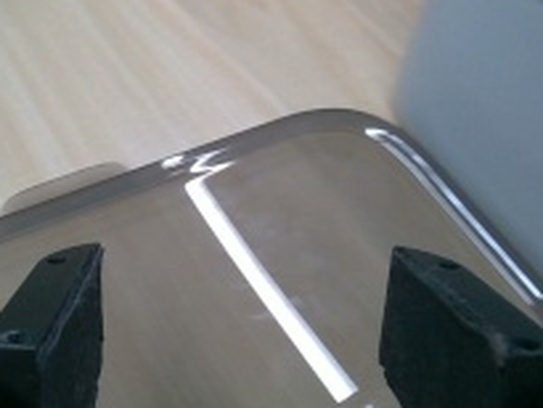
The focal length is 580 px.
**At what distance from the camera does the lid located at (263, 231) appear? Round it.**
19 centimeters.

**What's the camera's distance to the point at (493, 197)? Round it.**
19 centimeters.

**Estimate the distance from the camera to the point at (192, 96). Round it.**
22 centimeters.

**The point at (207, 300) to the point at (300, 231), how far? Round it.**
4 centimeters.

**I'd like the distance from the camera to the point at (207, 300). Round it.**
17 centimeters.

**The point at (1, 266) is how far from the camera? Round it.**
17 centimeters.

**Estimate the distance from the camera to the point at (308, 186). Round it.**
21 centimeters.

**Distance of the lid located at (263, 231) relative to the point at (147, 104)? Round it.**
7 centimeters.

